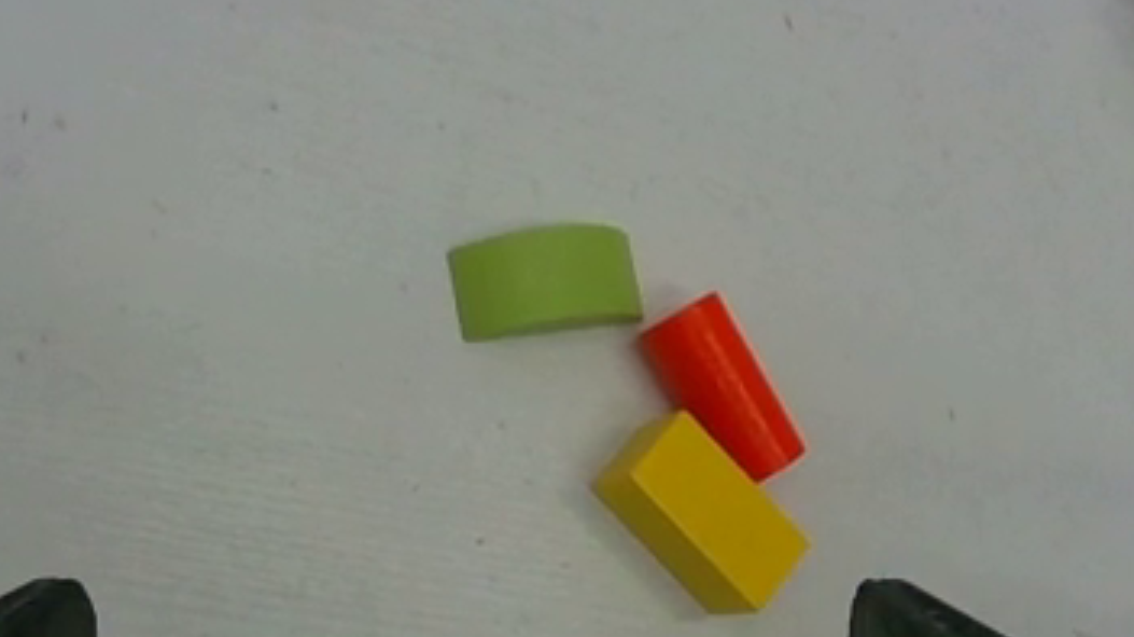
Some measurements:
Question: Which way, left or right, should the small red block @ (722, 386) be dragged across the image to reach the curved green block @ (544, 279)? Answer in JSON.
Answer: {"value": "left"}

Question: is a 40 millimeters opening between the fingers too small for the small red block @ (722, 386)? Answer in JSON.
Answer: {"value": false}

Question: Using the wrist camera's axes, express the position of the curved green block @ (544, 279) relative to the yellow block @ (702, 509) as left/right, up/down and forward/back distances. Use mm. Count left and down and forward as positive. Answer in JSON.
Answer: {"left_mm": 40, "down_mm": -59, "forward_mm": 5}

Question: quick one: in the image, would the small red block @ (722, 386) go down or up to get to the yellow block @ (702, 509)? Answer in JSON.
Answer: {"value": "down"}

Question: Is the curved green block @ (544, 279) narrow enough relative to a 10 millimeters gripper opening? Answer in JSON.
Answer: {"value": false}

